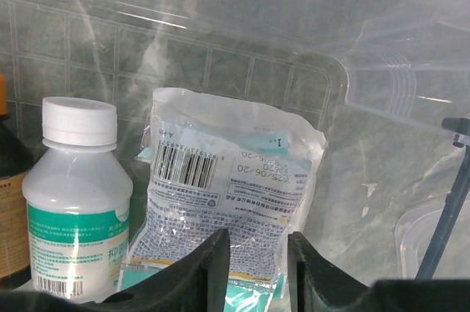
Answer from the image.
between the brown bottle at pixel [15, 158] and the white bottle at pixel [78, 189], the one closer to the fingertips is the white bottle.
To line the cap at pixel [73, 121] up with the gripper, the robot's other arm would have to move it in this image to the right.
